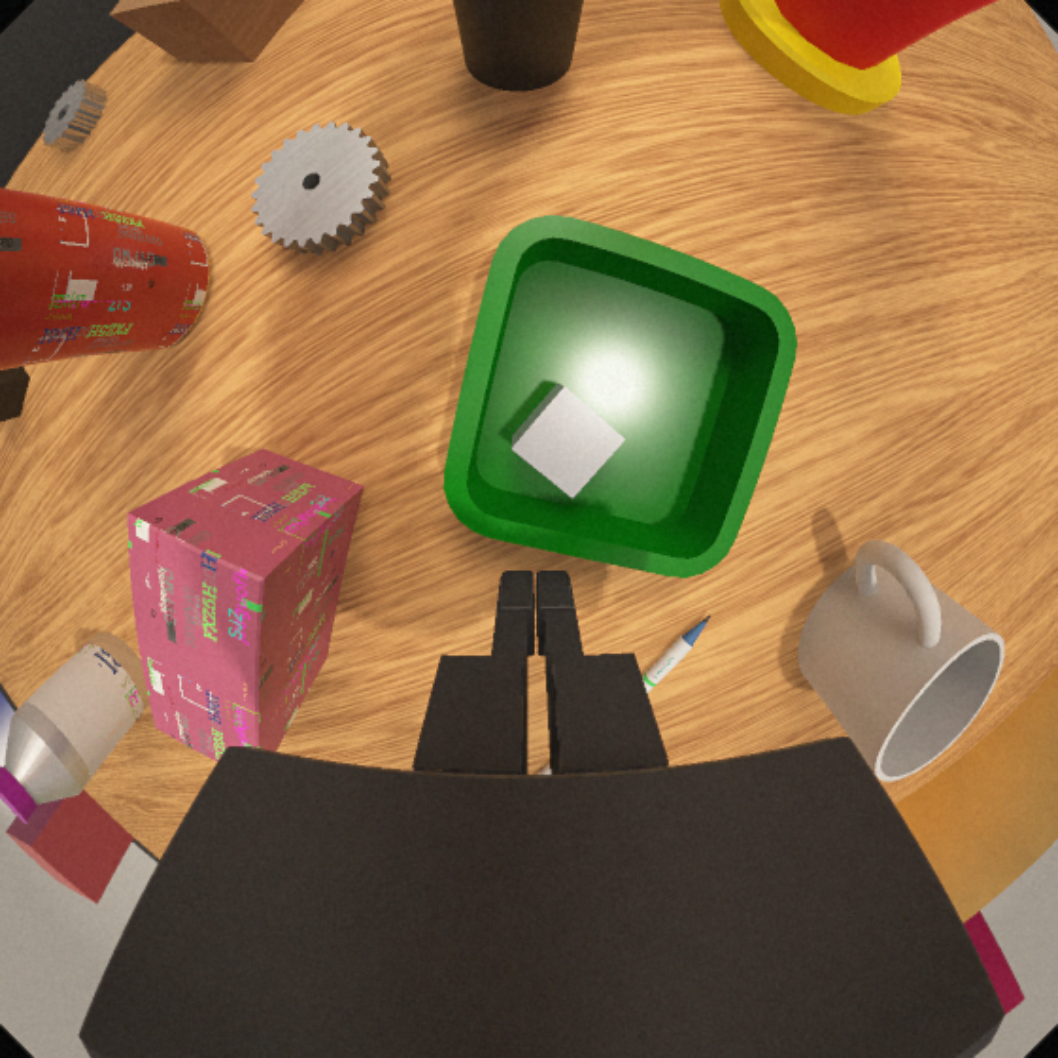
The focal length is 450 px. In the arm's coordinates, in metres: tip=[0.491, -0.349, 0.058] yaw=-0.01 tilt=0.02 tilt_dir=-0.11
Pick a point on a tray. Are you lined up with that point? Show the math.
Tray: pixel (643, 373)
Where the gripper would land: (533, 563)
Gap right in the picture ≈ 0.039 m
Gap up in the picture ≈ 0.073 m
Picture right, in the arm's axes = (cos(yaw), sin(yaw)) = (cos(-0.01), sin(-0.01)) = (1.000, -0.010)
Picture up, in the arm's axes = (-sin(yaw), cos(yaw)) = (0.010, 1.000)
Move = gap right × picture right + gap up × picture up = 0.039 × (1.000, -0.010) + 0.073 × (0.010, 1.000) = (0.040, 0.073) m
New position = tip + move = (0.491, -0.349) + (0.040, 0.073) = (0.531, -0.276) m
Length of the move = √(0.040² + 0.073²) = 0.083 m
Lined up (within 0.02 m)? 0.083 ≥ 0.02, so no
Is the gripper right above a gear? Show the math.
Gear: pixel (337, 191)
Where the gripper would land: (533, 563)
Gap right in the picture ≈ -0.063 m
Gap up in the picture ≈ 0.140 m
Picture right, in the arm's axes = (cos(yaw), sin(yaw)) = (cos(-0.01), sin(-0.01)) = (1.000, -0.010)
Picture up, in the arm's axes = (-sin(yaw), cos(yaw)) = (0.010, 1.000)
Move = gap right × picture right + gap up × picture up = -0.063 × (1.000, -0.010) + 0.140 × (0.010, 1.000) = (-0.062, 0.141) m
New position = tip + move = (0.491, -0.349) + (-0.062, 0.141) = (0.429, -0.208) m
Length of the move = √((-0.062)² + 0.141²) = 0.154 m
Lined up (within 0.02 m)? 0.154 ≥ 0.02, so no
